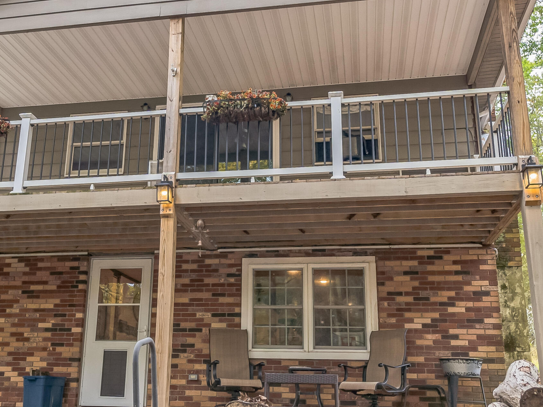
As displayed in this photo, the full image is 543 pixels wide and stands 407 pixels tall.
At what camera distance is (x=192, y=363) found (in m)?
7.63

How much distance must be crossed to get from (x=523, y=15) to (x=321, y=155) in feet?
9.38

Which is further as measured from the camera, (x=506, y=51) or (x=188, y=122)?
(x=188, y=122)

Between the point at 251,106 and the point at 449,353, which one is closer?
the point at 251,106

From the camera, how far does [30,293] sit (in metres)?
8.18

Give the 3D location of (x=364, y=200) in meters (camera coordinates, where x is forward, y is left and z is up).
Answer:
(5.92, -0.87, 0.03)

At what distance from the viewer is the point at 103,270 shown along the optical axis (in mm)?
8273

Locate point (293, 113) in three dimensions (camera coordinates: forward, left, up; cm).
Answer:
(836, -29, 123)

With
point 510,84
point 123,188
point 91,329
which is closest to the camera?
point 510,84

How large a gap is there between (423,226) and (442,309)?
113cm

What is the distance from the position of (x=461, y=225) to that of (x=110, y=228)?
13.2ft

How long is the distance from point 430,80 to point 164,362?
5212mm

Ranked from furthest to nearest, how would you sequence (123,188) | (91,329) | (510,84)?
(91,329), (123,188), (510,84)

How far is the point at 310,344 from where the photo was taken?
754cm

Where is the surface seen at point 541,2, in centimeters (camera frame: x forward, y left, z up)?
(1829, -776, 582)

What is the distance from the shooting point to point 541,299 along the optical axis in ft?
17.2

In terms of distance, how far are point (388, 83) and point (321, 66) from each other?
0.99m

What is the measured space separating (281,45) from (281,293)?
3095mm

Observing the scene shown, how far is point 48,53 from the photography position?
7.52 metres

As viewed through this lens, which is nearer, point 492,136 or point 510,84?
point 510,84

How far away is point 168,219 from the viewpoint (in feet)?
19.1

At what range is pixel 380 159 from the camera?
7.94 meters

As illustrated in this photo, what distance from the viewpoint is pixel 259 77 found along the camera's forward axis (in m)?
8.29
